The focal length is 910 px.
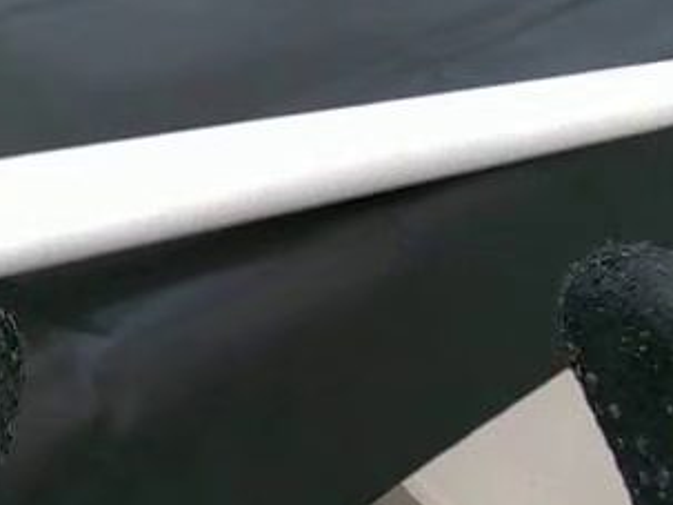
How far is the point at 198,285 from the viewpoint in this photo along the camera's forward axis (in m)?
0.270

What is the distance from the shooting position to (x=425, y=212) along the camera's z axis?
0.315 meters

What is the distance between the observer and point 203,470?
26.8cm

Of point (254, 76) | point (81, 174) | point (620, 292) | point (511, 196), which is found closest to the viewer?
point (620, 292)

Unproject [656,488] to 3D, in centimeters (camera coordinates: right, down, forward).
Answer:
(3.0, 2.2, 8.9)

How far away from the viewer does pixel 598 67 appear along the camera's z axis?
443 millimetres

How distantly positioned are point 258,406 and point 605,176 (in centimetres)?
18.5

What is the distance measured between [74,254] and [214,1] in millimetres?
271

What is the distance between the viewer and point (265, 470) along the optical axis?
0.285 metres

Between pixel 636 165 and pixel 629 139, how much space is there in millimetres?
18

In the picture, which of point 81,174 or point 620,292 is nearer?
point 620,292

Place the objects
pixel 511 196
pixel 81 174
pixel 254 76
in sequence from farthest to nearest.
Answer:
pixel 254 76, pixel 511 196, pixel 81 174

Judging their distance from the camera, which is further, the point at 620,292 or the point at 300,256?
the point at 300,256

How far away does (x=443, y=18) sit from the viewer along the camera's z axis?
1.591 feet

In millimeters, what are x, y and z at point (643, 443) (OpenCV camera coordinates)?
(29, 19, 91)

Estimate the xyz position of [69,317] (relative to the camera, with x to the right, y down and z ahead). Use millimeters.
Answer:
(-76, 19, 253)

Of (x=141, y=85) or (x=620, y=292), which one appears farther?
(x=141, y=85)

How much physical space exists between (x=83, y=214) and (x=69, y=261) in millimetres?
16

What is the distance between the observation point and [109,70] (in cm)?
40.6

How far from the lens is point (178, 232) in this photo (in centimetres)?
27.5

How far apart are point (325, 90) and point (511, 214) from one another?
11.0cm

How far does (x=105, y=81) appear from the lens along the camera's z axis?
39.7 cm

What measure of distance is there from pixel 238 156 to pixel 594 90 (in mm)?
156
